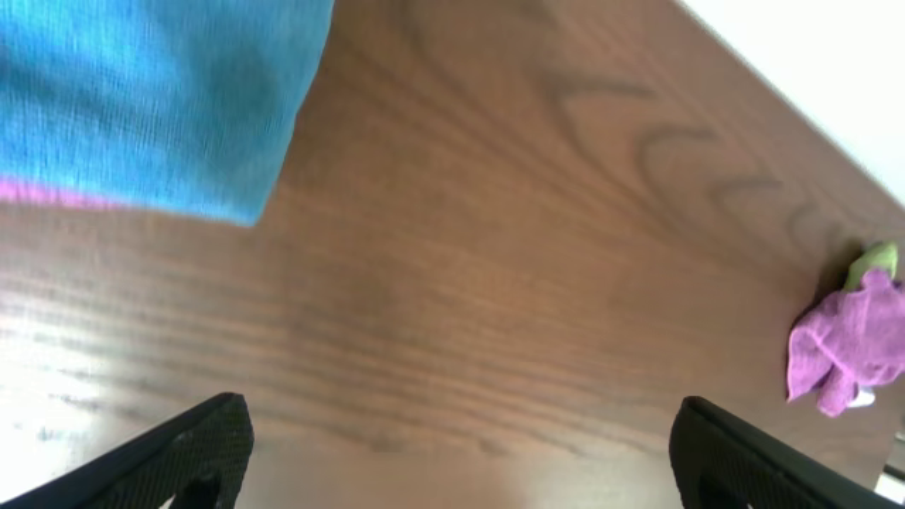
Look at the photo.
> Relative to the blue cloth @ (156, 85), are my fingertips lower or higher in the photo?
lower
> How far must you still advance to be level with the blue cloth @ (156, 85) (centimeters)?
7.0
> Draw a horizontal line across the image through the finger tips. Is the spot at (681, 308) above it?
yes
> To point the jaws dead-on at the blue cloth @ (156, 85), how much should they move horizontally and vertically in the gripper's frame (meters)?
0.087 left, 0.058 up
